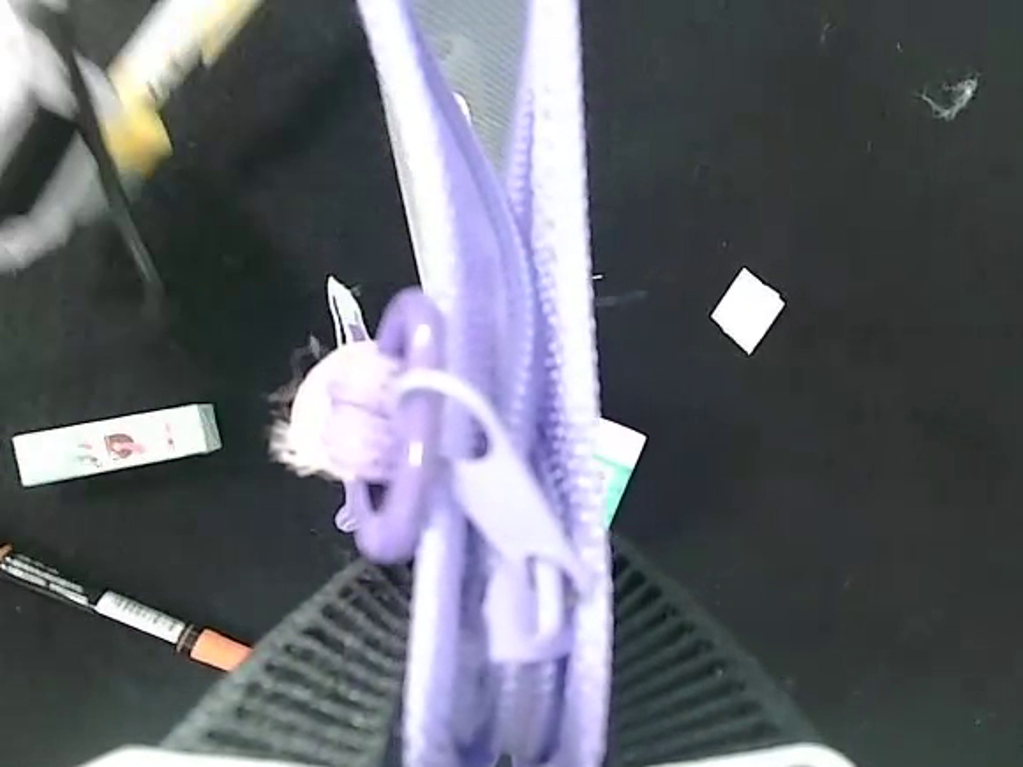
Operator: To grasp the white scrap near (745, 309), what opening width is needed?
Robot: About 2.2 cm across.
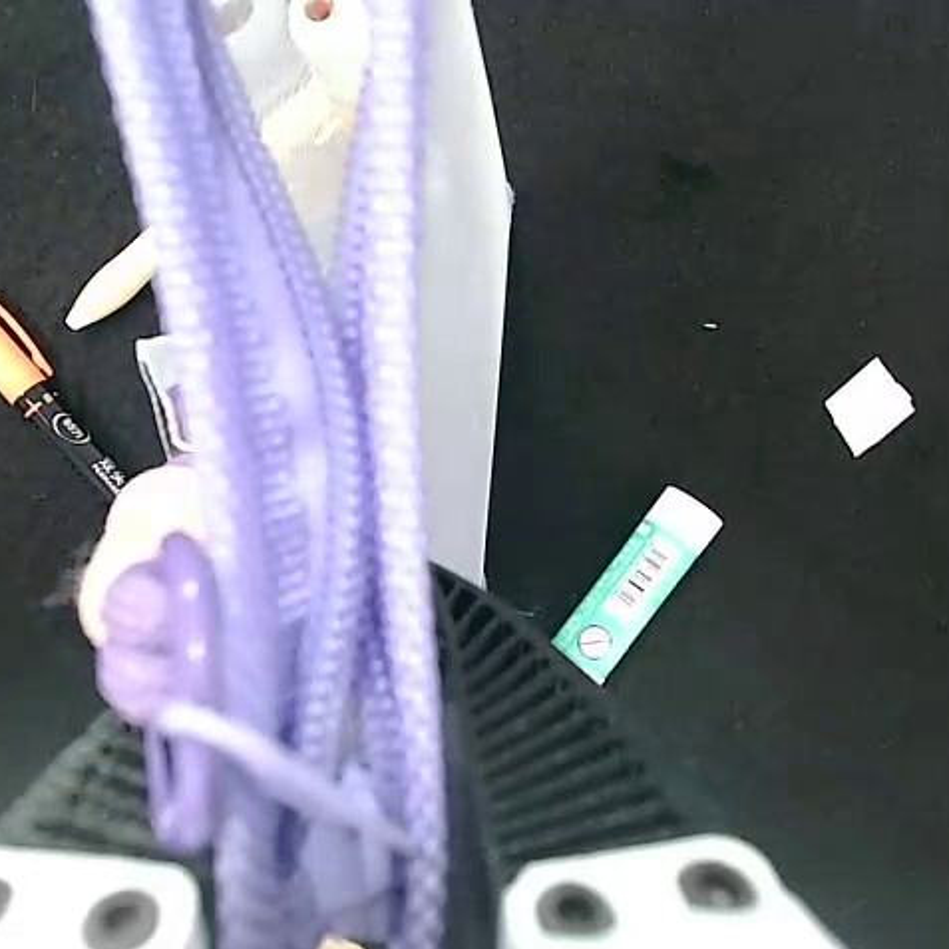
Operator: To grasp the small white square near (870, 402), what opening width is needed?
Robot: About 2.4 cm across.
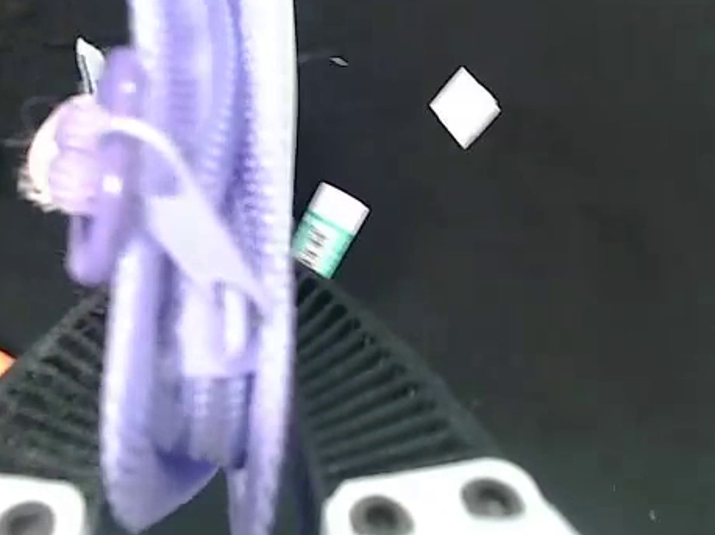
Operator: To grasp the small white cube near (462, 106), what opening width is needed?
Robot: About 2.7 cm across.
